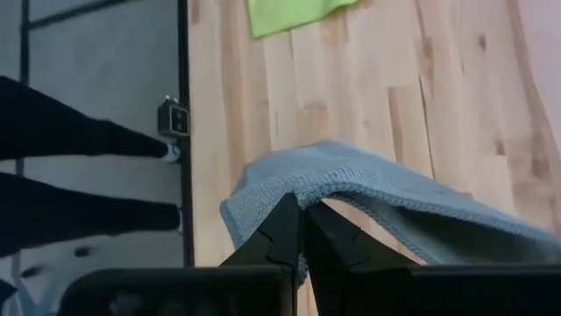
Input: Is the spot at pixel <19, 303> out past 72 centimeters from the camera?
(A) No
(B) Yes
Output: (B) Yes
Input: From the camera's point of view, which is nearer: the spot at pixel <206, 142> or the spot at pixel <422, 141>?
(A) the spot at pixel <206, 142>
(B) the spot at pixel <422, 141>
Output: (B) the spot at pixel <422, 141>
Input: What's the depth to the spot at pixel <158, 172>?
(A) 246 centimeters
(B) 144 centimeters
(C) 84 centimeters
Output: (B) 144 centimeters
Input: Give me the depth of the spot at pixel <468, 57>.
(A) 177 centimeters
(B) 39 centimeters
(C) 107 centimeters
(D) 64 centimeters
Output: (B) 39 centimeters
Input: For this image, determine the depth of the spot at pixel <74, 219>.
(A) 79 centimeters
(B) 173 centimeters
(C) 380 centimeters
Output: (A) 79 centimeters
Input: please estimate depth for the spot at pixel <338, 47>
(A) 27 centimeters
(B) 44 centimeters
Output: (B) 44 centimeters
